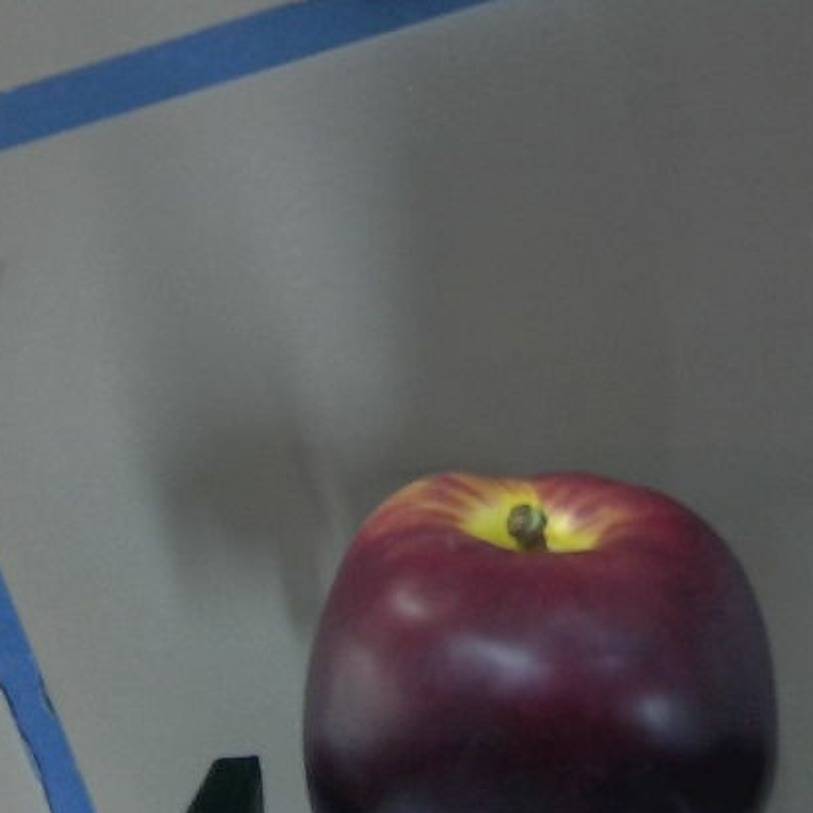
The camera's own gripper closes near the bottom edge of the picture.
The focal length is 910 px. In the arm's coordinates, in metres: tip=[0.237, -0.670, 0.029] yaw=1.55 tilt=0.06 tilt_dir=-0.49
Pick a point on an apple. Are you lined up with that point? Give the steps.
Apple: at (541, 717)
Where the gripper would land: (536, 773)
Error right in the picture ≈ -0.001 m
Error up in the picture ≈ 0.025 m
Picture right, in the arm's axes = (cos(yaw), sin(yaw)) = (cos(1.55), sin(1.55)) = (0.021, 1.000)
Picture up, in the arm's axes = (-sin(yaw), cos(yaw)) = (-1.000, 0.021)
Move = error right · picture right + error up · picture up = -0.001 · (0.021, 1.000) + 0.025 · (-1.000, 0.021) = (-0.025, 0.000) m
New position = tip + move = (0.237, -0.670) + (-0.025, 0.000) = (0.212, -0.670) m
Length of the move = √((-0.025)² + 0.000²) = 0.025 m
Lined up (within 0.02 m)? 0.025 ≥ 0.02, so no
